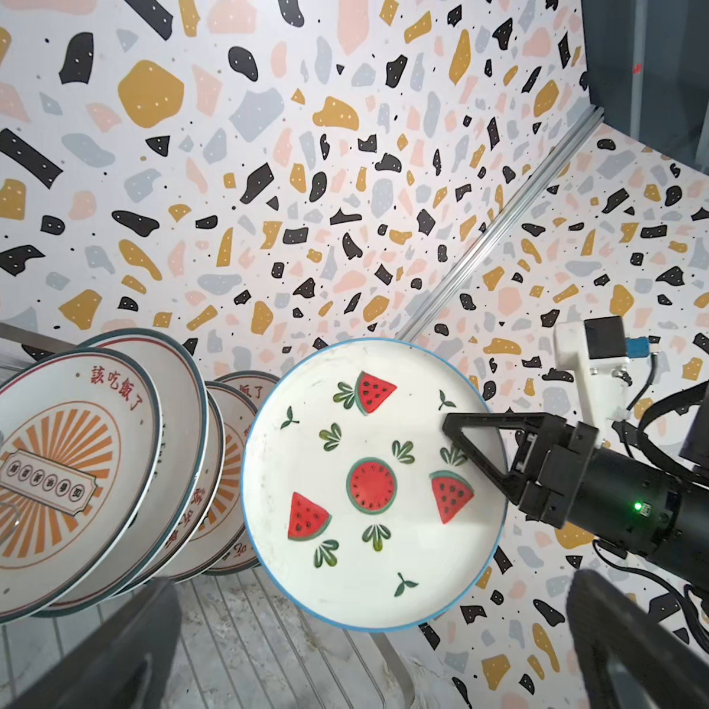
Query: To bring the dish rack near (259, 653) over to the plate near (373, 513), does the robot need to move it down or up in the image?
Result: up
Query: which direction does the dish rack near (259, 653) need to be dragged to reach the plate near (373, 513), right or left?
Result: right
